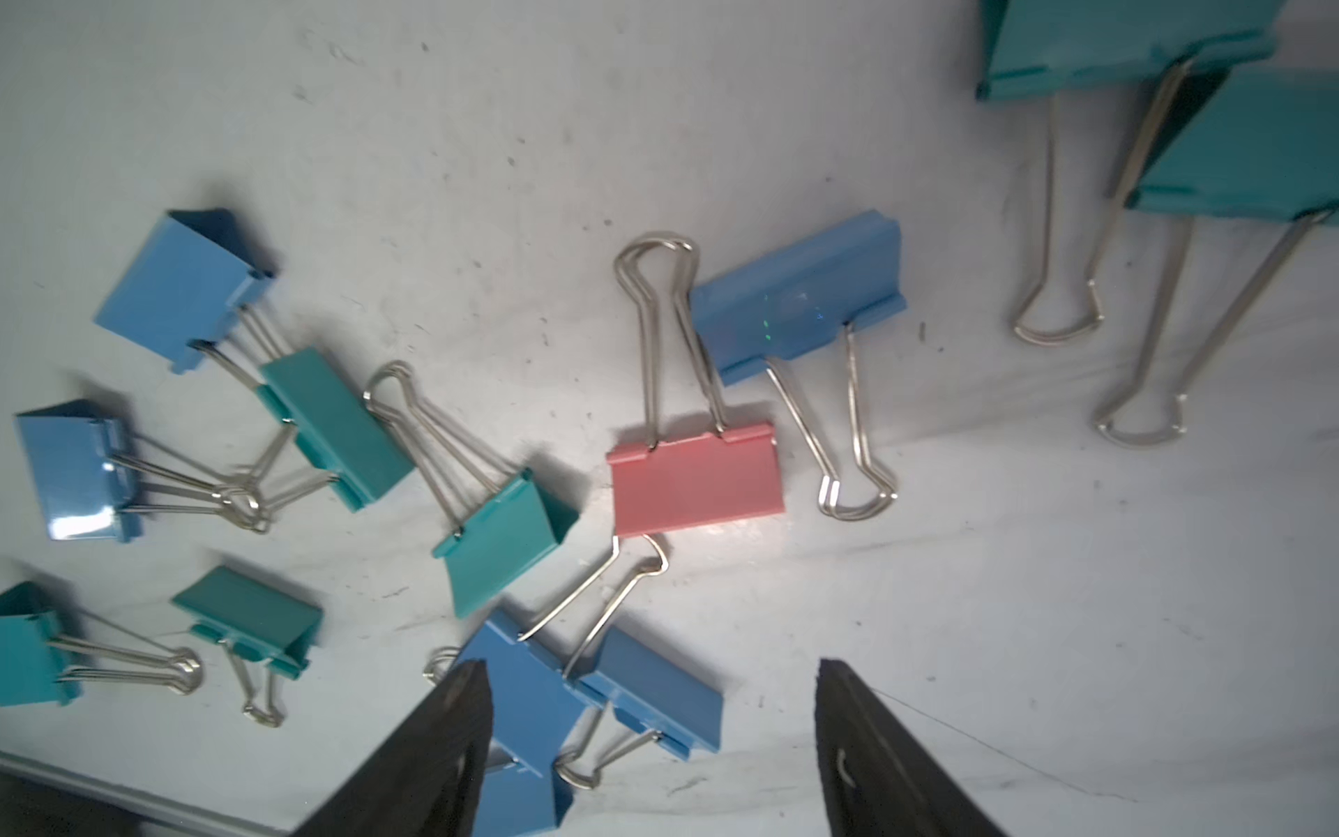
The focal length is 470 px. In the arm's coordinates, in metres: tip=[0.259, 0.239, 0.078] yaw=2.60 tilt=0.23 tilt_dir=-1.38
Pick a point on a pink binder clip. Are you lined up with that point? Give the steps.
Pink binder clip: at (699, 480)
Going straight down, the gripper lands at: (685, 524)
Offset right in the picture ≈ 0.005 m
Offset up in the picture ≈ 0.019 m
Picture right, in the arm's axes = (cos(yaw), sin(yaw)) = (cos(2.60), sin(2.60)) = (-0.857, 0.516)
Picture up, in the arm's axes = (-sin(yaw), cos(yaw)) = (-0.516, -0.857)
Move = offset right * picture right + offset up * picture up = 0.005 * (-0.857, 0.516) + 0.019 * (-0.516, -0.857) = (-0.014, -0.014) m
Target = tip + move = (0.259, 0.239) + (-0.014, -0.014) = (0.245, 0.225) m
Distance to move = sqrt((-0.014)^2 + (-0.014)^2) = 0.01980 m
Lined up (within 0.02 m)? 0.01980 < 0.02, so yes
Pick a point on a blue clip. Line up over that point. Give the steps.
Blue clip: at (192, 277)
Going straight down, the gripper lands at: (685, 524)
Offset right in the picture ≈ -0.151 m
Offset up in the picture ≈ 0.073 m
Picture right, in the arm's axes = (cos(yaw), sin(yaw)) = (cos(2.60), sin(2.60)) = (-0.857, 0.516)
Picture up, in the arm's axes = (-sin(yaw), cos(yaw)) = (-0.516, -0.857)
Move = offset right * picture right + offset up * picture up = -0.151 * (-0.857, 0.516) + 0.073 * (-0.516, -0.857) = (0.092, -0.140) m
Target = tip + move = (0.259, 0.239) + (0.092, -0.140) = (0.351, 0.099) m
Distance to move = sqrt(0.092^2 + (-0.140)^2) = 0.168 m
Lined up before moving (within 0.02 m)? 0.168 >= 0.02, so no
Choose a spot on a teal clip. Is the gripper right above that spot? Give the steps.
Teal clip: at (499, 542)
Going straight down, the gripper lands at: (685, 524)
Offset right in the picture ≈ -0.060 m
Offset up in the picture ≈ -0.006 m
Picture right, in the arm's axes = (cos(yaw), sin(yaw)) = (cos(2.60), sin(2.60)) = (-0.857, 0.516)
Picture up, in the arm's axes = (-sin(yaw), cos(yaw)) = (-0.516, -0.857)
Move = offset right * picture right + offset up * picture up = -0.060 * (-0.857, 0.516) + (-0.006) * (-0.516, -0.857) = (0.055, -0.026) m
Target = tip + move = (0.259, 0.239) + (0.055, -0.026) = (0.314, 0.213) m
Distance to move = sqrt(0.055^2 + (-0.026)^2) = 0.061 m
Lined up (within 0.02 m)? 0.061 >= 0.02, so no
